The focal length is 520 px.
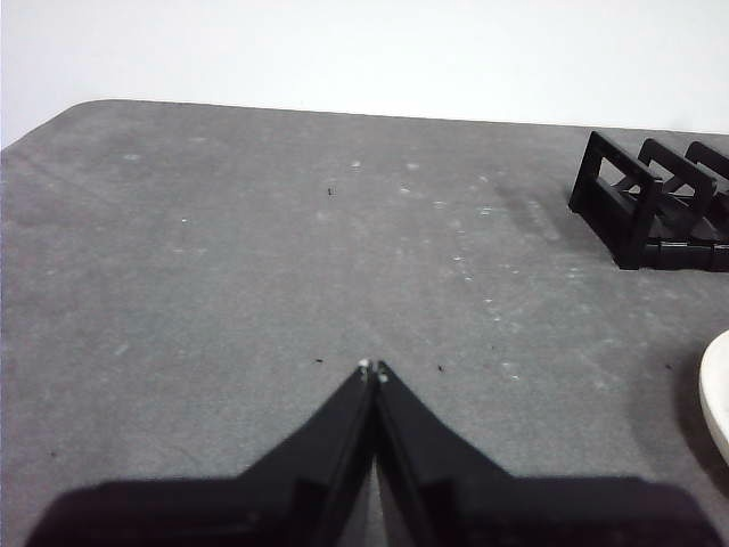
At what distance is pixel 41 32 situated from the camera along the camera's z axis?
2.197 feet

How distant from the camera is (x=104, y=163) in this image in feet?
1.727

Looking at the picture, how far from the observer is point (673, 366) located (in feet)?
1.061

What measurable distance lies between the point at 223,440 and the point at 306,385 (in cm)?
5.3

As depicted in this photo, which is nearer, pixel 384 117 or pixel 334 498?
pixel 334 498

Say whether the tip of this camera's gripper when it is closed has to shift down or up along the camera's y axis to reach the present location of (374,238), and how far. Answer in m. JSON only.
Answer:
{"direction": "up", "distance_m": 0.057}

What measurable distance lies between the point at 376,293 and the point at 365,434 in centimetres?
26.0

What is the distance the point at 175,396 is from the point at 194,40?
571 mm

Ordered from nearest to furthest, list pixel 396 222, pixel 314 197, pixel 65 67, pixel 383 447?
pixel 383 447
pixel 396 222
pixel 314 197
pixel 65 67

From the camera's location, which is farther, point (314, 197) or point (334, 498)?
point (314, 197)

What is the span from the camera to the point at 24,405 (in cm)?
26.3

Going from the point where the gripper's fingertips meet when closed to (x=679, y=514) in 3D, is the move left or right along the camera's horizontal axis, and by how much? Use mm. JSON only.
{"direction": "right", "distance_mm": 31}

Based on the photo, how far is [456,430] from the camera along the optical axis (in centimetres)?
26.9

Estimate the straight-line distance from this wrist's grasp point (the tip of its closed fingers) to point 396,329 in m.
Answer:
0.202

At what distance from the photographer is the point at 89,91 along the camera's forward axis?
2.322 ft

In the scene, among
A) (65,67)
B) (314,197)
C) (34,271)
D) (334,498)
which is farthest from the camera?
(65,67)

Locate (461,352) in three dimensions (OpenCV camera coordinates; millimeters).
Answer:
(55, 49, 320)

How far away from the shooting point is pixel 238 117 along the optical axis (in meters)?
0.685

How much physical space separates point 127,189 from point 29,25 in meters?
0.375

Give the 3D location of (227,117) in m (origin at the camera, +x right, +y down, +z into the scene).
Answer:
(-0.191, -0.205, 0.682)

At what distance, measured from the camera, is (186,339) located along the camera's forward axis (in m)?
0.313

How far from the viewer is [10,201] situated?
17.52 inches

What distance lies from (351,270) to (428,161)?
26.2cm

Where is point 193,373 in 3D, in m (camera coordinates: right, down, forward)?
(-0.100, 0.055, 0.289)

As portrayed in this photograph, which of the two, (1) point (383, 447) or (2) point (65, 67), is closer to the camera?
(1) point (383, 447)

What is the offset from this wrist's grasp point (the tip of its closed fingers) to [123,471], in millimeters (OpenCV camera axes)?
(-113, 63, 104)

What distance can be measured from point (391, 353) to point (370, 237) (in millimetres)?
146
